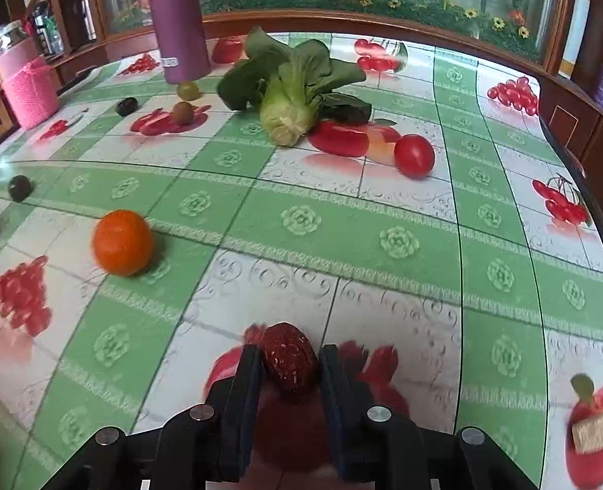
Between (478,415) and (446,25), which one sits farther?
(446,25)

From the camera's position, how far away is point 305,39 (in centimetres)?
35.7

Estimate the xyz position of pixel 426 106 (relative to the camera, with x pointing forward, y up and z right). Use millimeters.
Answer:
(298, 152, 136)

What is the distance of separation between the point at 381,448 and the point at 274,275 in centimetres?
10.4

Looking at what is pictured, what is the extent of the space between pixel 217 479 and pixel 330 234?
13.7cm

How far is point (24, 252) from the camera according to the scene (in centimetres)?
16.6

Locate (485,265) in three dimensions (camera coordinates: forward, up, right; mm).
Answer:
(163, -10, 109)

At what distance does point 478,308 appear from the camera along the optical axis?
0.145 meters

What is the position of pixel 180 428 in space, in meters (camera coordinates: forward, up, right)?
(0.065, -0.046, -0.031)

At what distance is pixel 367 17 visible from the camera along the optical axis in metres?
0.821

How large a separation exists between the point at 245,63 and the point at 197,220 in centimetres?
14.3

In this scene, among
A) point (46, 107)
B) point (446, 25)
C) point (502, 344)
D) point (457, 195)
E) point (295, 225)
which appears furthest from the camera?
point (446, 25)

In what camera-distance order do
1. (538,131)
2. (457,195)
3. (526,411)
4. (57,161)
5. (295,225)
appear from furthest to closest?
(538,131) → (57,161) → (457,195) → (295,225) → (526,411)

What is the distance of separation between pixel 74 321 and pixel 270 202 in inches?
5.35

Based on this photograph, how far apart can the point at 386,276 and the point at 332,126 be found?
0.508ft

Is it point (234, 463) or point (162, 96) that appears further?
point (162, 96)

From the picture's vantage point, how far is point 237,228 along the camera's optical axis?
0.177 m

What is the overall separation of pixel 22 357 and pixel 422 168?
0.919 ft

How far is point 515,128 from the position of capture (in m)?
0.288

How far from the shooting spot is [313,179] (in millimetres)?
206

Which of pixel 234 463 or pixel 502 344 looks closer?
pixel 234 463

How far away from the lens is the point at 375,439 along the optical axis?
68 millimetres

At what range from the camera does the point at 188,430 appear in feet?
0.212
